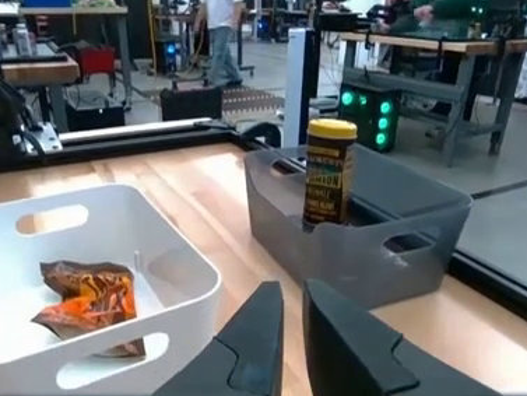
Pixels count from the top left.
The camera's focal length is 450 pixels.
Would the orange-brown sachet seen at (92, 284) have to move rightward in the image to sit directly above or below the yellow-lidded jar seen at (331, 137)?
yes

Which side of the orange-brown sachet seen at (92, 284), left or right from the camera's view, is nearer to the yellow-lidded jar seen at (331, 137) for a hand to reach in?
right

